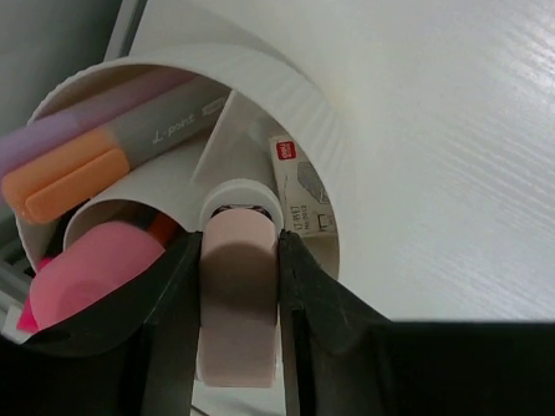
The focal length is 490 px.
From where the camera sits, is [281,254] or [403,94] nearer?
[281,254]

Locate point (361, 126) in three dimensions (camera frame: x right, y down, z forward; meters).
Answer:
(0.044, -0.043, 0.258)

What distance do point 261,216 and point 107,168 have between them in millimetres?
74

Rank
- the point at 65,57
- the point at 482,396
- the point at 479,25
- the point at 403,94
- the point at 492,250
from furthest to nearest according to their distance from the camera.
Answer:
the point at 65,57
the point at 492,250
the point at 403,94
the point at 479,25
the point at 482,396

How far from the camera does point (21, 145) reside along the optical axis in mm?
170

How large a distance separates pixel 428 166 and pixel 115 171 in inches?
6.31

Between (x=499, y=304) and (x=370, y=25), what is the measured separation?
170mm

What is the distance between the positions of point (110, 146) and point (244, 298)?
8.5 centimetres

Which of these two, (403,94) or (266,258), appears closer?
(266,258)

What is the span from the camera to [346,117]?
25.8 cm

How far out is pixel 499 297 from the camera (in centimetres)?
27.8

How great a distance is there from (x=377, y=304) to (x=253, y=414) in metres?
0.14

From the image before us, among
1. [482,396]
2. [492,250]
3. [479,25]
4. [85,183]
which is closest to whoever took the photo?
[482,396]

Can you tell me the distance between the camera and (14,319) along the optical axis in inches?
14.92

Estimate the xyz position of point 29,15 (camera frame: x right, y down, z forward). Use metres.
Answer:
(-0.164, -0.127, 0.307)

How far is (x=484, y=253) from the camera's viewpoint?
270mm

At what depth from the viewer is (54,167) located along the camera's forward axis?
169 millimetres

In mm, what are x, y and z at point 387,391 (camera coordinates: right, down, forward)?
(8, 13, 35)

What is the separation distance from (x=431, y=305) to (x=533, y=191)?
8.7cm

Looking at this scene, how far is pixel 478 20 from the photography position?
0.736ft

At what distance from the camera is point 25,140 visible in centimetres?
17.1

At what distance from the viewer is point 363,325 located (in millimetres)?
78

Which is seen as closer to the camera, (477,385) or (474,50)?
(477,385)
